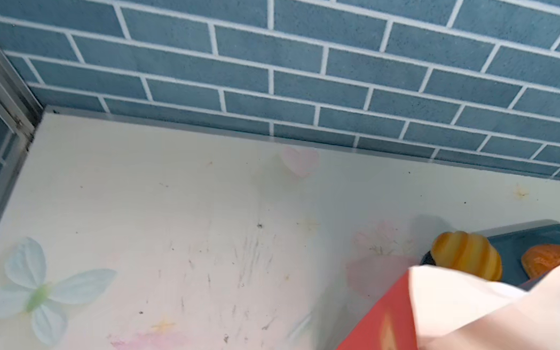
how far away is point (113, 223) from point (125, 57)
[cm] ~17.9 cm
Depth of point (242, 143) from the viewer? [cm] ~53.5 cm
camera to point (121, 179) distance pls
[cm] ~50.0 cm
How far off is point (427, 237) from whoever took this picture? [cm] ~45.6 cm
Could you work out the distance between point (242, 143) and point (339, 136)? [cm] ~13.4 cm
